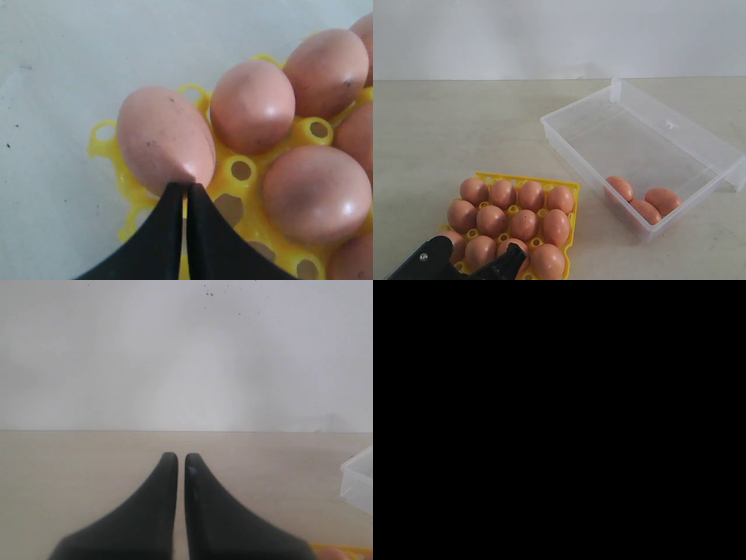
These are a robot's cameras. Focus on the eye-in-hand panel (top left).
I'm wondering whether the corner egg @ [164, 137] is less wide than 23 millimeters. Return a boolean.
False
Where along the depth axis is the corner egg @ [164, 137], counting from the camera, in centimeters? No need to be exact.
12 centimeters
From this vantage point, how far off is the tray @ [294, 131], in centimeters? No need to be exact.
15 centimeters
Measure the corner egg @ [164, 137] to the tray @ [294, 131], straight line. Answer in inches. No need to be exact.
3 inches
